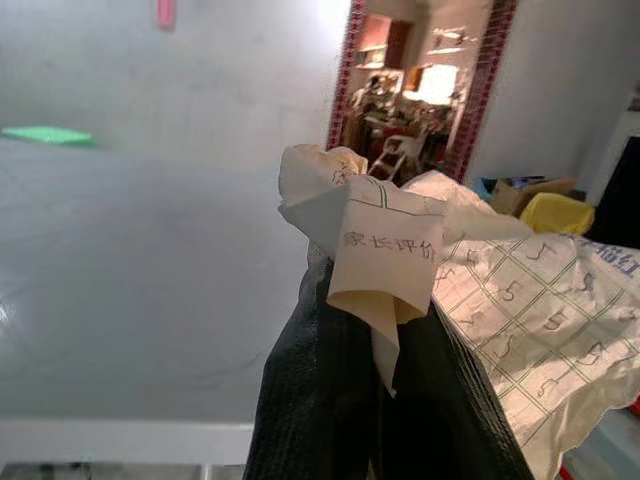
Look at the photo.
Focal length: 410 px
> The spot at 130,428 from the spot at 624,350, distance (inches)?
10.8 in
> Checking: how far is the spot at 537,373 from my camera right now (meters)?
0.102 m
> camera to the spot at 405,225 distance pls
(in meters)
0.069 m
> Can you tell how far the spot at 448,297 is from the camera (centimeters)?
10.4 cm
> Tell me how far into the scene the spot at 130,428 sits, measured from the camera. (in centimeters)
26.3 cm
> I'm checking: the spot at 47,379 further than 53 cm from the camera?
No
